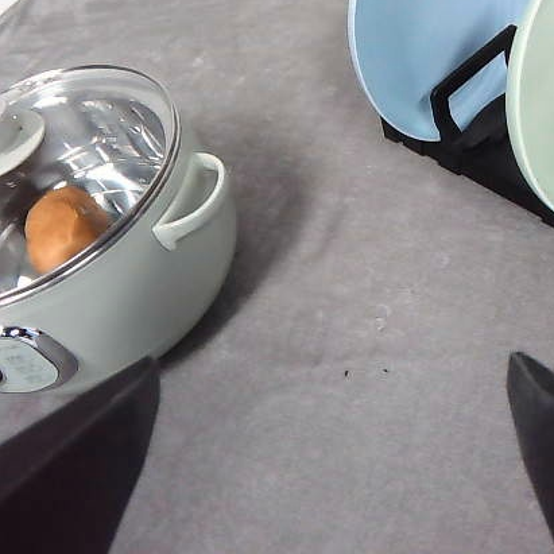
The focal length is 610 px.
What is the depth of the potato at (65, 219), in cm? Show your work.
Real span: about 6.3 cm
Endpoints: (25, 249), (93, 199)
Span in pixels = sqrt((93 - 25)^2 + (249 - 199)^2) = 84 px
Depth = focal length * real span / span in pixels = 610 * 6.3 / 84 = 45.8 cm
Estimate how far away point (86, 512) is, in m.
0.09
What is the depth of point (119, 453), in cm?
10.4
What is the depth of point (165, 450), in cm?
43.1
